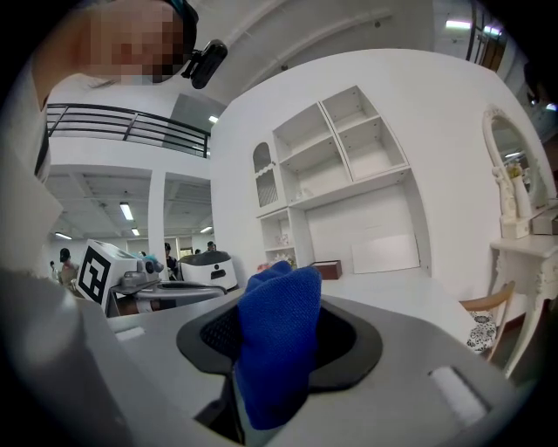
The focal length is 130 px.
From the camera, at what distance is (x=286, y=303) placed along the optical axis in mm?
74

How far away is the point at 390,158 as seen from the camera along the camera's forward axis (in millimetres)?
614

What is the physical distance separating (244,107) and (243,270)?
7.583 ft

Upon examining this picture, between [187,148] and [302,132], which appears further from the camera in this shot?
[187,148]

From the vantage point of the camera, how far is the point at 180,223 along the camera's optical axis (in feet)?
12.470

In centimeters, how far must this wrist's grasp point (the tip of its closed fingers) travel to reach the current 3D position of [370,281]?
72.1

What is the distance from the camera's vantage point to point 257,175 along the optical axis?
3.222 ft

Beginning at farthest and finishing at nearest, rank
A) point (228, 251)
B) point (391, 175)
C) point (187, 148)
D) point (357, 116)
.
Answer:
point (187, 148), point (228, 251), point (357, 116), point (391, 175)

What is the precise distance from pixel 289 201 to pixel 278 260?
399 mm

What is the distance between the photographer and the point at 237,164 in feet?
5.144

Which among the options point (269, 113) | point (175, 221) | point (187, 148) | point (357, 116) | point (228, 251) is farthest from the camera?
point (175, 221)

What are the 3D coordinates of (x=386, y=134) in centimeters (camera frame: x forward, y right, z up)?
(50.7, 57.5, 50.6)

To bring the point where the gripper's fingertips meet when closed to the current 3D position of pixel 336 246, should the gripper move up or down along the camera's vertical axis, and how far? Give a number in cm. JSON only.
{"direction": "down", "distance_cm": 8.5}

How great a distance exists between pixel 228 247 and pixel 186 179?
1.434 meters

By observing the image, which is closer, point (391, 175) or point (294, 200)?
point (391, 175)

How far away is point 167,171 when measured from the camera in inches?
60.94

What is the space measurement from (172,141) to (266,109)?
1.989m

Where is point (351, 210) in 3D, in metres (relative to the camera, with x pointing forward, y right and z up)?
(0.808, 0.472, 0.107)

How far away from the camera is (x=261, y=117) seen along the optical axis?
4.237 ft

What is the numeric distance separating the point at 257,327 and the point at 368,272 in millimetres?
879

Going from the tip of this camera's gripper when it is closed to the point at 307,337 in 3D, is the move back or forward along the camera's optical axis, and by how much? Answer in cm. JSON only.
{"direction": "back", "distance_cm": 3.9}

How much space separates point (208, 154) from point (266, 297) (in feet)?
10.099

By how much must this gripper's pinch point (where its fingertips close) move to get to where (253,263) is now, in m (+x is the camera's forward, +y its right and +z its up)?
(1.298, -0.301, -0.350)

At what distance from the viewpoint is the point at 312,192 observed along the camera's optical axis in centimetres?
97.7

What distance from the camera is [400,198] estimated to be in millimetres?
616

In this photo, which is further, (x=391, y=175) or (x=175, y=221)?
(x=175, y=221)

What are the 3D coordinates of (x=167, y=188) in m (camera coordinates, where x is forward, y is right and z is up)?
(1.996, -2.172, 0.744)
